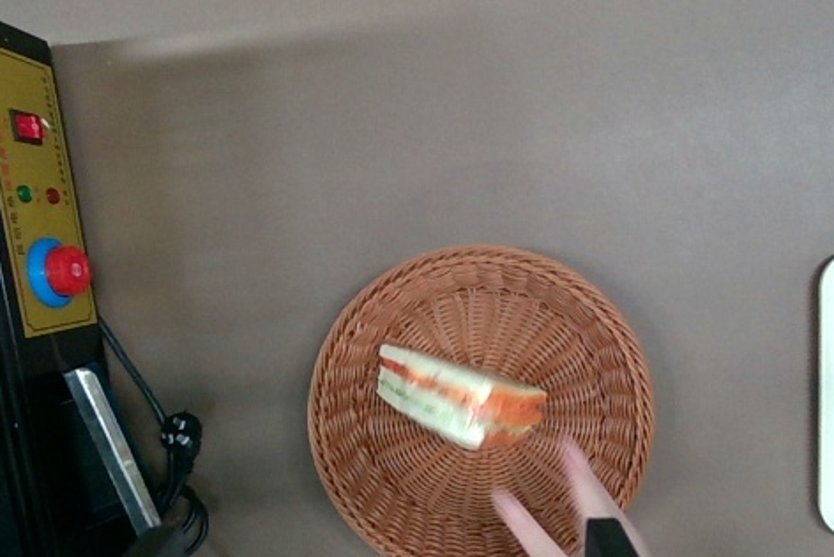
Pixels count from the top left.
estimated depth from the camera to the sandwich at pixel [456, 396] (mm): 546
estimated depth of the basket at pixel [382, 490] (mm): 616
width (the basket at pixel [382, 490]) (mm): 291
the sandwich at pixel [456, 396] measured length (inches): 5.5
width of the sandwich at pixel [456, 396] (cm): 5.8
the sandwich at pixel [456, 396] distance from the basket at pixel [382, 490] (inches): 5.3
